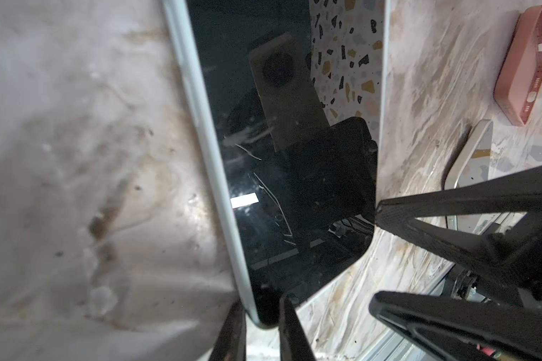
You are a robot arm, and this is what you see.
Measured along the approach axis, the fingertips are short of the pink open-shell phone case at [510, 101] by 16.8 centimeters.
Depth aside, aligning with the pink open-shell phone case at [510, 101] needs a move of 23.5 centimeters to the right and 5.0 centimeters up.
